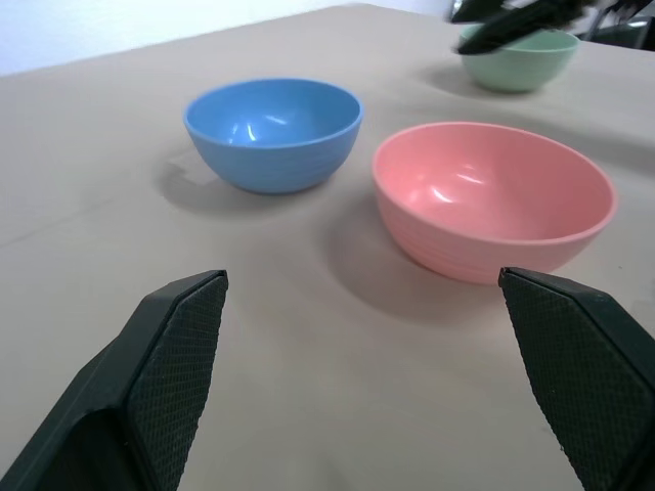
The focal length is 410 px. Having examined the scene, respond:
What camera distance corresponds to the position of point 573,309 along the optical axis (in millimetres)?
73

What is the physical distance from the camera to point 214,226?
0.920 ft

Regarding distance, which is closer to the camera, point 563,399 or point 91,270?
point 563,399

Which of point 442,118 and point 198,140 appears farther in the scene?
point 442,118

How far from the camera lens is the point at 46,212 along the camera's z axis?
29.9 cm

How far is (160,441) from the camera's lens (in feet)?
0.211

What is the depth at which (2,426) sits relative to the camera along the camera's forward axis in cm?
17.5

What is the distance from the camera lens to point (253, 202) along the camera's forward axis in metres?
0.302

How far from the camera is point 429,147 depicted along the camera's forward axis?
0.283 meters

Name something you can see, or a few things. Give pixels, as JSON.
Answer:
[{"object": "green bowl", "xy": [517, 56]}]

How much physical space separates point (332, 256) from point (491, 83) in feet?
1.171

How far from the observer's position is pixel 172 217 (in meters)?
0.290

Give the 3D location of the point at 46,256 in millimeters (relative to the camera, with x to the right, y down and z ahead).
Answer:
(-184, 6, 261)

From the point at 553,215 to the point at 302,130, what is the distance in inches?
8.14

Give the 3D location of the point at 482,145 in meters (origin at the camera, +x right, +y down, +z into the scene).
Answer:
(0.109, -0.071, 0.282)

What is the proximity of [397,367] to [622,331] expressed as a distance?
13.2 cm

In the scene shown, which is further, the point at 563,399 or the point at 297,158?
the point at 297,158
